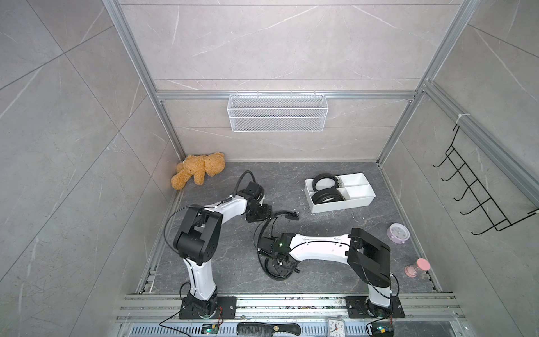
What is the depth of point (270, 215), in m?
0.880
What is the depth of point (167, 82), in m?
0.907
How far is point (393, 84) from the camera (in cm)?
92.1
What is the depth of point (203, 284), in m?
0.590
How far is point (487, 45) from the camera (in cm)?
65.6
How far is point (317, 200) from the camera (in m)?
0.951
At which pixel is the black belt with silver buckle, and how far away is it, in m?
(322, 176), 1.030 m
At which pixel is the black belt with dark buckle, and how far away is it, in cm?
(323, 195), 93.9 cm
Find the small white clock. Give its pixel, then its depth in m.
(336, 327), 0.696 m
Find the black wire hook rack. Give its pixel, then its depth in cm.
(464, 178), 72.8 cm
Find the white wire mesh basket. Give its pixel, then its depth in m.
(244, 116), 0.956 m
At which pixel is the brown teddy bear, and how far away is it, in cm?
(196, 166), 107.8 cm
